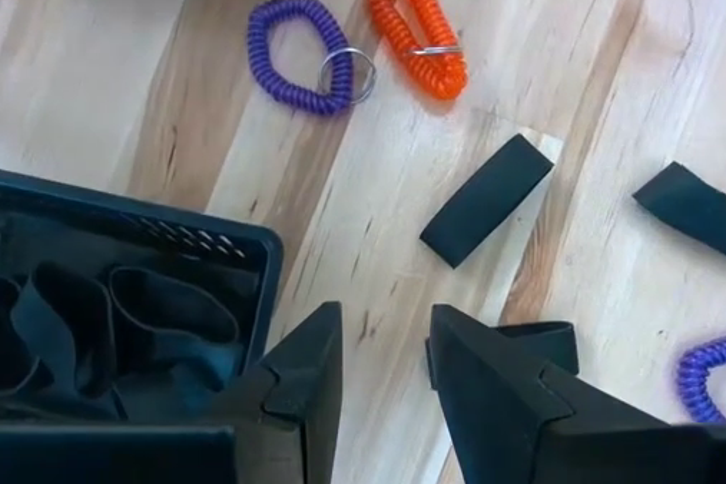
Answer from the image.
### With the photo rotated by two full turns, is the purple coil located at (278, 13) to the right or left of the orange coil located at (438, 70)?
Left

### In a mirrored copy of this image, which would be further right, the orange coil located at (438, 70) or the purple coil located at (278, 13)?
The purple coil

